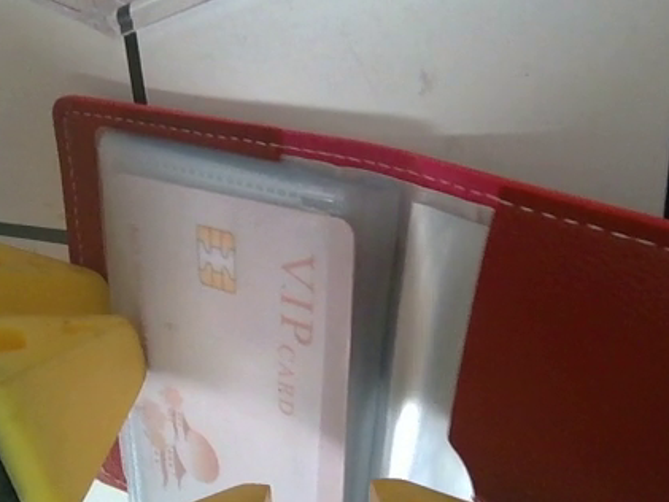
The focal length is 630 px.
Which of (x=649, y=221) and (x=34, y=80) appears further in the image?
(x=34, y=80)

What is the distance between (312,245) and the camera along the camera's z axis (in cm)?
10.0

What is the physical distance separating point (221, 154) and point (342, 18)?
31 mm

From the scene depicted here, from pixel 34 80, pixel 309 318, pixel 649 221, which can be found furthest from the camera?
pixel 34 80

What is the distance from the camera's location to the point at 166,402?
0.427ft

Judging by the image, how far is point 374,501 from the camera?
0.269ft

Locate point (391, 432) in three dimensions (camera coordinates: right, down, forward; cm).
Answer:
(1.0, 3.3, 11.4)

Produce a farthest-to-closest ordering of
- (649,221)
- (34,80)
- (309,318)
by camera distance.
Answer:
(34,80), (309,318), (649,221)

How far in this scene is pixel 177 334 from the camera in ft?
0.400

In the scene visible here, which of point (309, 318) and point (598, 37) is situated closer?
point (598, 37)

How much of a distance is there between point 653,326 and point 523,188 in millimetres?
25

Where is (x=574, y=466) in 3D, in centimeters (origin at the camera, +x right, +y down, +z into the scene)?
(3.6, 3.2, 9.3)

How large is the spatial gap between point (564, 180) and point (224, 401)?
73 mm

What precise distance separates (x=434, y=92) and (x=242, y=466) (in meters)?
0.079

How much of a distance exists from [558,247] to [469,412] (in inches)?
1.23

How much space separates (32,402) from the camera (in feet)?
0.312

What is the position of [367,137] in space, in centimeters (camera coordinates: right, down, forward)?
(0.5, -1.9, 10.4)

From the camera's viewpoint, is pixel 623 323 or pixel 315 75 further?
pixel 315 75

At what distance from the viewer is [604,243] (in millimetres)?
84

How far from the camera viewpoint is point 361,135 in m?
0.105

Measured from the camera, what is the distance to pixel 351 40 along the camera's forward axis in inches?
3.98

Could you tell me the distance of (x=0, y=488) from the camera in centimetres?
9.4
